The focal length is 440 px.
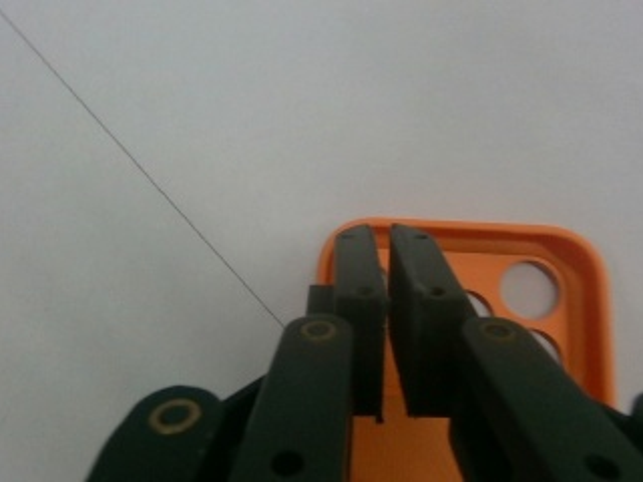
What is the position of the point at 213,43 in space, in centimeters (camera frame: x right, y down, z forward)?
(-3.8, -7.1, 15.8)

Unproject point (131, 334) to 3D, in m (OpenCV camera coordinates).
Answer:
(-0.058, 0.028, 0.135)

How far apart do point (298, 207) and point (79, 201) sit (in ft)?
0.245

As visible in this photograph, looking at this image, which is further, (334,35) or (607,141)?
(334,35)

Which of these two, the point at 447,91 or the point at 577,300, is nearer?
the point at 577,300

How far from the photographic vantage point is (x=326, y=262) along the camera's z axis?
0.132m

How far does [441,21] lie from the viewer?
149 mm

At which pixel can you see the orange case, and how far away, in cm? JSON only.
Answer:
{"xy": [571, 254], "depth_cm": 12.2}

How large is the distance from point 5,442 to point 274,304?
0.089m

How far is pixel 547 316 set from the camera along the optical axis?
0.119 m

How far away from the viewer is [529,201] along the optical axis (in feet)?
0.422

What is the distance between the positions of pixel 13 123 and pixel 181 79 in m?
0.064

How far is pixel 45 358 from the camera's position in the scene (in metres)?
0.137

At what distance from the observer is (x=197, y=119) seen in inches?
5.95

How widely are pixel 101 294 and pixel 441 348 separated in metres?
0.111

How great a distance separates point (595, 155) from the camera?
0.130 meters

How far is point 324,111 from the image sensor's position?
0.478 feet
